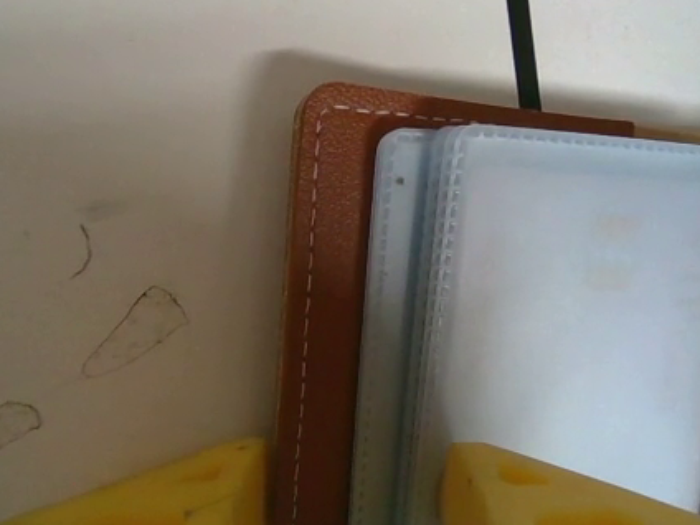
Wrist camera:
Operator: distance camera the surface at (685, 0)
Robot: About 109 mm.
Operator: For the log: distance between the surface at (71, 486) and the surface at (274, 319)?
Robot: About 35 mm.
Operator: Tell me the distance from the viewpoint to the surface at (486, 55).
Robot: About 99 mm.
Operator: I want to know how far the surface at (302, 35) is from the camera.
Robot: About 90 mm.
